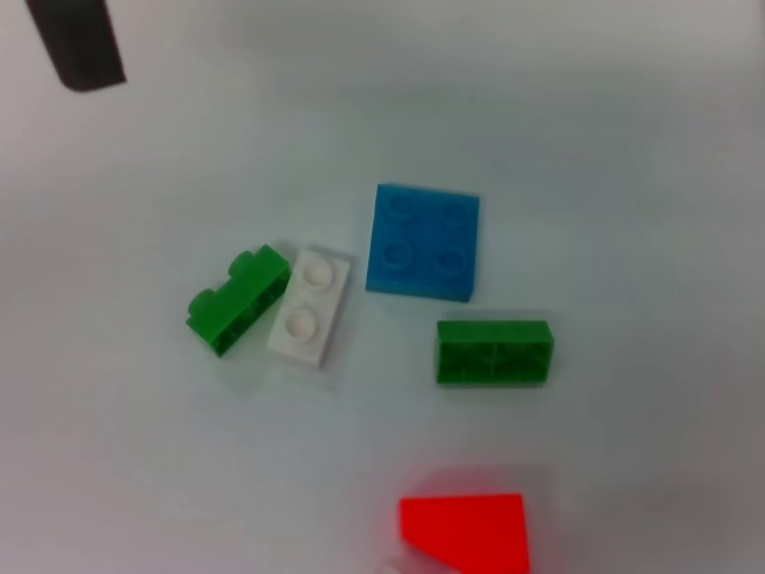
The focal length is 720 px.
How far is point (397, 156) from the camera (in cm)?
23.4
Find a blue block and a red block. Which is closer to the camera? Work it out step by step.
Blue block: at (424, 239), depth ≈ 21.4 cm
Red block: at (466, 531), depth ≈ 18.3 cm
Compare the depths: 18.3 < 21.4
Closer: red block
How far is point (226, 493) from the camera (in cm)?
19.6
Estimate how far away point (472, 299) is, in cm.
21.8
